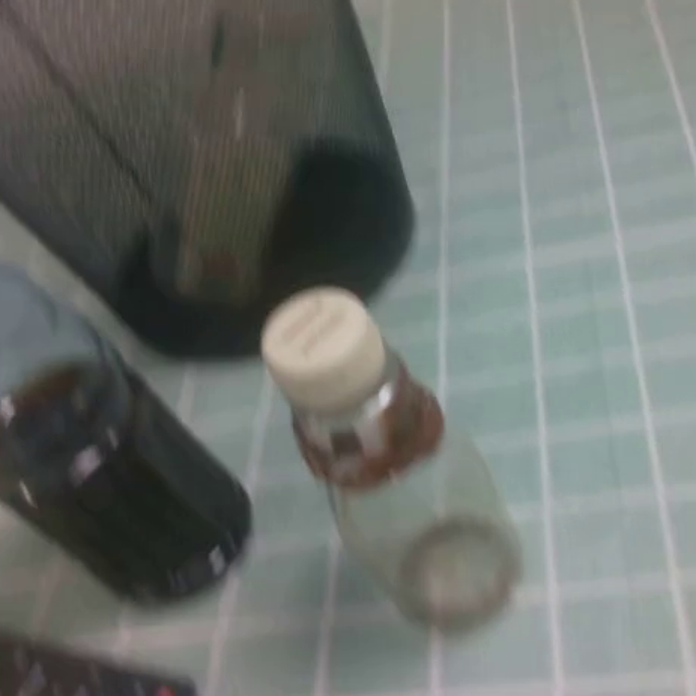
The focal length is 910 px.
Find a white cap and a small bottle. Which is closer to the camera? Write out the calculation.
White cap: at (323, 349), depth ≈ 25.4 cm
Small bottle: at (420, 511), depth ≈ 30.3 cm
Compare the depths: 25.4 < 30.3
Closer to the camera: white cap
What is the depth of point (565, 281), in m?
0.50
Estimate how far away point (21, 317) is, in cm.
32.4
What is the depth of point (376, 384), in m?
0.27
